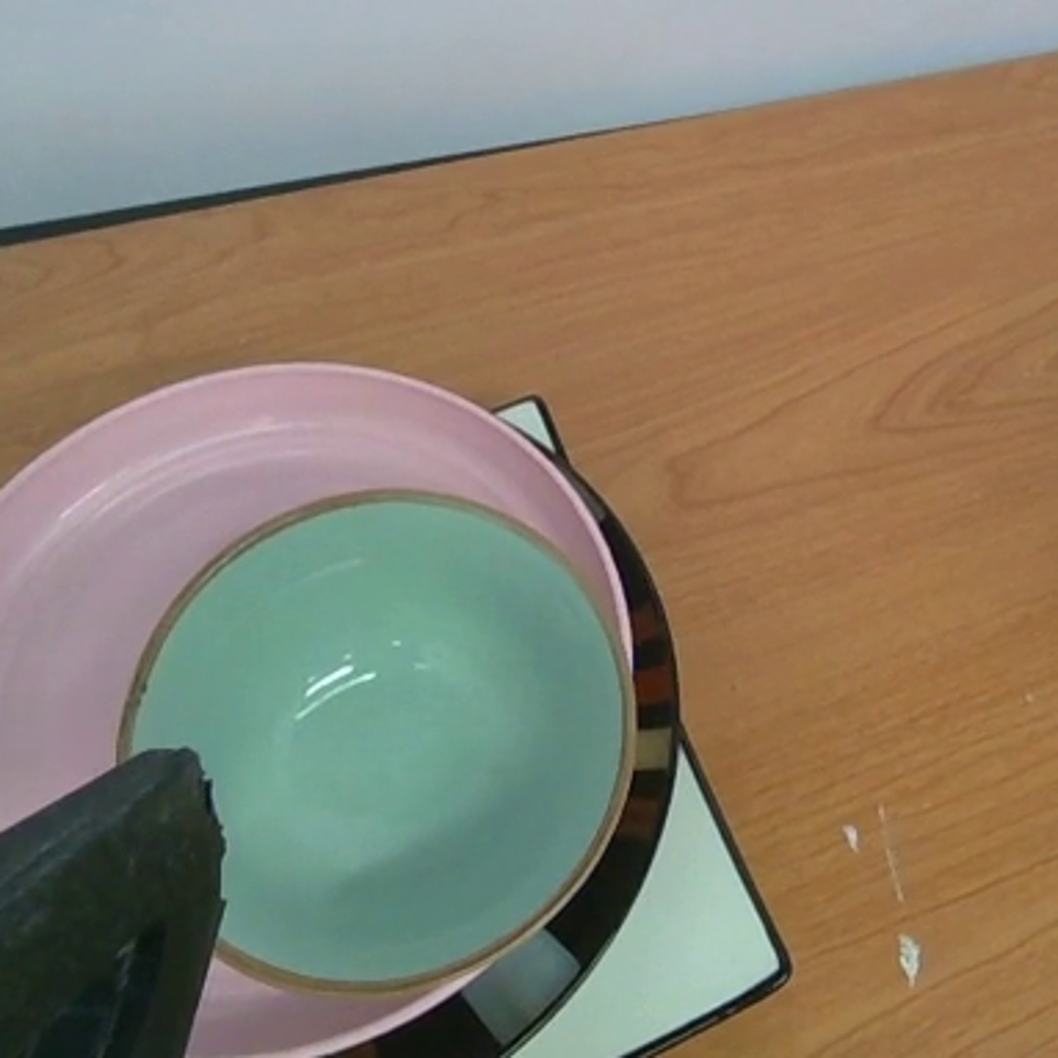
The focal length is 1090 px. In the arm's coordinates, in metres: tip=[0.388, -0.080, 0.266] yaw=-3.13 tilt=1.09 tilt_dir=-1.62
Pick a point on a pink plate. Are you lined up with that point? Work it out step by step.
Pink plate: at (23, 639)
Going straight down, the gripper lands: below the picture
Offset right in the picture ~ -0.166 m
Offset up in the picture ~ 0.106 m
Picture right, in the arm's axes = (cos(yaw), sin(yaw)) = (cos(-3.13), sin(-3.13)) = (-1.000, -0.012)
Picture up, in the arm's axes = (-sin(yaw), cos(yaw)) = (0.012, -1.000)
Move = offset right * picture right + offset up * picture up = -0.166 * (-1.000, -0.012) + 0.106 * (0.012, -1.000) = (0.167, -0.104) m
New position = tip + move = (0.388, -0.080) + (0.167, -0.104) = (0.555, -0.184) m
Distance to move = sqrt(0.167**2 + (-0.104)**2) = 0.197 m
Lined up (within 0.02 m)? 0.197 >= 0.02, so no
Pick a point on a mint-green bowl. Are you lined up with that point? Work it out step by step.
Mint-green bowl: at (393, 678)
Going straight down, the gripper lands: below the picture
Offset right in the picture ~ -0.056 m
Offset up in the picture ~ 0.093 m
Picture right, in the arm's axes = (cos(yaw), sin(yaw)) = (cos(-3.13), sin(-3.13)) = (-1.000, -0.012)
Picture up, in the arm's axes = (-sin(yaw), cos(yaw)) = (0.012, -1.000)
Move = offset right * picture right + offset up * picture up = -0.056 * (-1.000, -0.012) + 0.093 * (0.012, -1.000) = (0.057, -0.092) m
New position = tip + move = (0.388, -0.080) + (0.057, -0.092) = (0.445, -0.172) m
Distance to move = sqrt(0.057**2 + (-0.092)**2) = 0.108 m
Lined up (within 0.02 m)? 0.108 >= 0.02, so no
